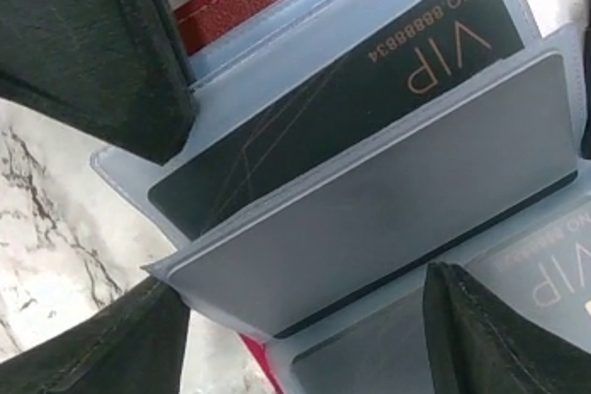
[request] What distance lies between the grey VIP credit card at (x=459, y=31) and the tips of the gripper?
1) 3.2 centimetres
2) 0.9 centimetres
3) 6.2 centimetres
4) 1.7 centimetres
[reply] 3)
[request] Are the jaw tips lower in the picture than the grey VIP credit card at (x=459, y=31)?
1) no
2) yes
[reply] 2)
